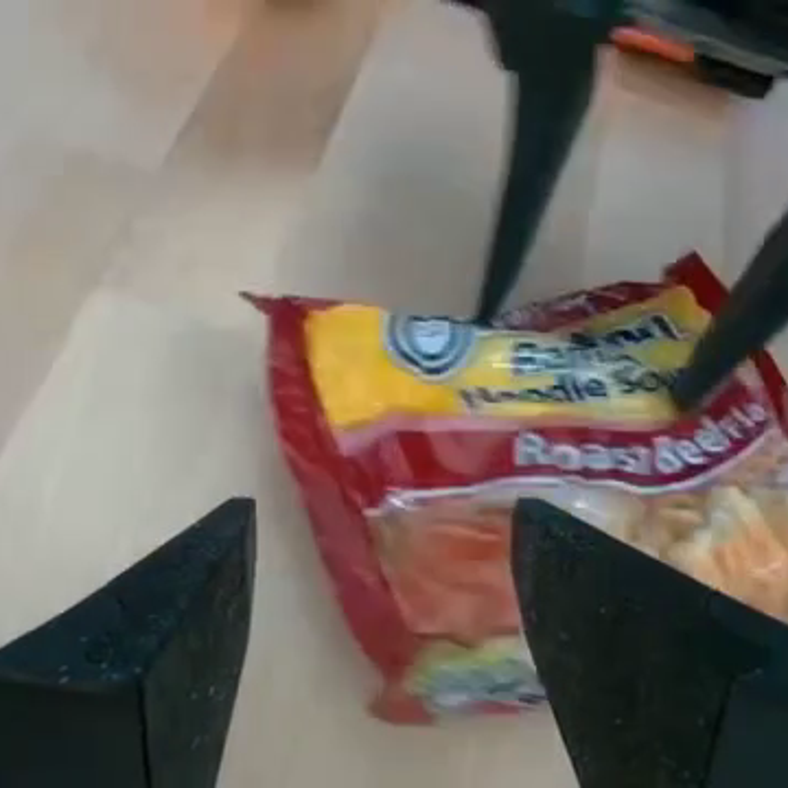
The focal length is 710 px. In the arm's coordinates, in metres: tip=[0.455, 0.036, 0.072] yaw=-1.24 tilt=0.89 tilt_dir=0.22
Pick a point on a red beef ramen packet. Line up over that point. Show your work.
Red beef ramen packet: pixel (447, 416)
Spot straight below the gripper: (319, 633)
Gap right in the picture: about 0.028 m
Gap up in the picture: about 0.045 m
Picture right, in the arm's axes = (cos(yaw), sin(yaw)) = (cos(-1.24), sin(-1.24)) = (0.325, -0.946)
Picture up, in the arm's axes = (-sin(yaw), cos(yaw)) = (0.946, 0.325)
Move = gap right * picture right + gap up * picture up = 0.028 * (0.325, -0.946) + 0.045 * (0.946, 0.325) = (0.052, -0.012) m
Target = tip + move = (0.455, 0.036) + (0.052, -0.012) = (0.507, 0.024) m
Length of the move = sqrt(0.052^2 + (-0.012)^2) = 0.053 m
Lined up before moving (within 0.02 m)? 0.053 >= 0.02, so no
